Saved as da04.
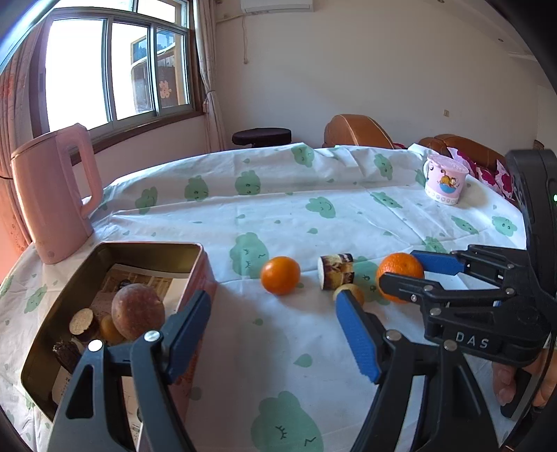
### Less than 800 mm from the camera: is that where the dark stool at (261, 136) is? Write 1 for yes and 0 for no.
0

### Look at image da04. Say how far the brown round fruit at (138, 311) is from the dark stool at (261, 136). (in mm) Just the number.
1962

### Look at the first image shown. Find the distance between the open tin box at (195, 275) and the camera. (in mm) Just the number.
157

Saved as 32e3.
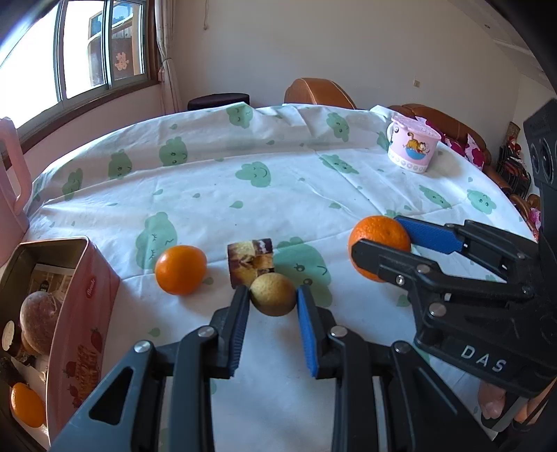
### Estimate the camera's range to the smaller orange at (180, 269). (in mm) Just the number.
129

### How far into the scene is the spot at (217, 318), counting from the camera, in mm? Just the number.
90

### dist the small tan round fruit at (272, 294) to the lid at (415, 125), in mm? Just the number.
395

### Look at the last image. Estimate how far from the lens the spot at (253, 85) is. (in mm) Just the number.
1868

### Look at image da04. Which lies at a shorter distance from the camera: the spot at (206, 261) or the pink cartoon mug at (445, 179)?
spot at (206, 261)

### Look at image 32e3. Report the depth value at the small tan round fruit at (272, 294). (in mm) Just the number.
112

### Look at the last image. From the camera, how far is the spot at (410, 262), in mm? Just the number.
88

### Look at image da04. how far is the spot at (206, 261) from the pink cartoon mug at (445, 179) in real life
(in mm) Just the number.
441

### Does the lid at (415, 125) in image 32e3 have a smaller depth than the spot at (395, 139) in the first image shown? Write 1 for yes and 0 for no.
1

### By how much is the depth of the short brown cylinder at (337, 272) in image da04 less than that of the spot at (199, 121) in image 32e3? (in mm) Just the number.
111

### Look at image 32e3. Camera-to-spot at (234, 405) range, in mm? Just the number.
91

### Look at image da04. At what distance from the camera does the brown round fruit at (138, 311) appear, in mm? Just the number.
129

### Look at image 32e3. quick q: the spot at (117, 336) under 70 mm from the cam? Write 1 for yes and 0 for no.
0

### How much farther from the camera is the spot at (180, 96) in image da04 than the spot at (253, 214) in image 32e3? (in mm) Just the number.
1455

